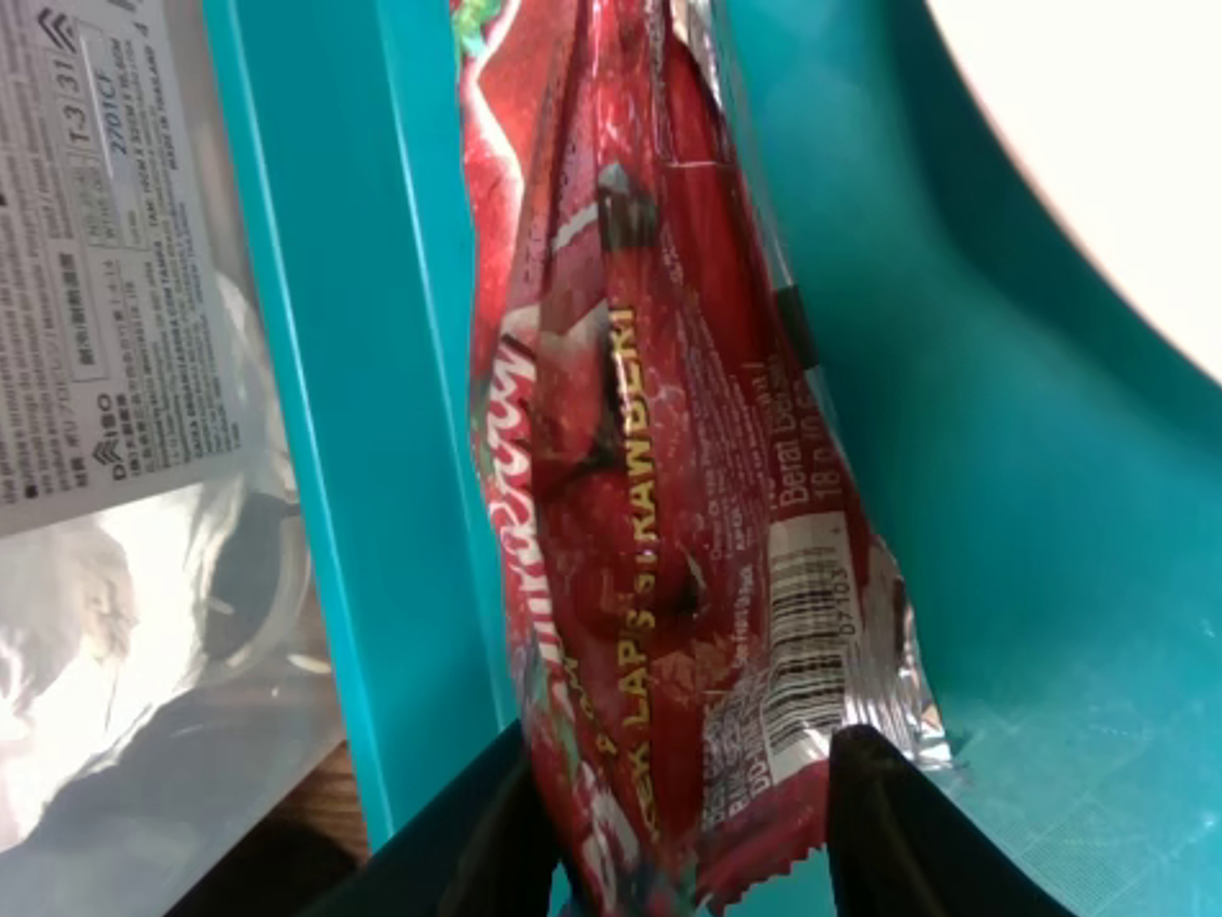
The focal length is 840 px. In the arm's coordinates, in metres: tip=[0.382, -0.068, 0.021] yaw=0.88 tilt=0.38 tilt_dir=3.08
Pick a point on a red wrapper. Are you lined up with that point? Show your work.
Red wrapper: at (709, 615)
Where the gripper would land: (689, 760)
Offset right in the picture ≈ 0.005 m
Offset up in the picture ≈ 0.022 m
Picture right, in the arm's axes = (cos(yaw), sin(yaw)) = (cos(0.88), sin(0.88)) = (0.637, 0.771)
Picture up, in the arm's axes = (-sin(yaw), cos(yaw)) = (-0.771, 0.637)
Move = offset right × picture right + offset up × picture up = 0.005 × (0.637, 0.771) + 0.022 × (-0.771, 0.637) = (-0.014, 0.018) m
Target = tip + move = (0.382, -0.068) + (-0.014, 0.018) = (0.368, -0.050) m
Length of the move = √((-0.014)² + 0.018²) = 0.023 m
Lined up (within 0.02 m)? 0.023 ≥ 0.02, so no
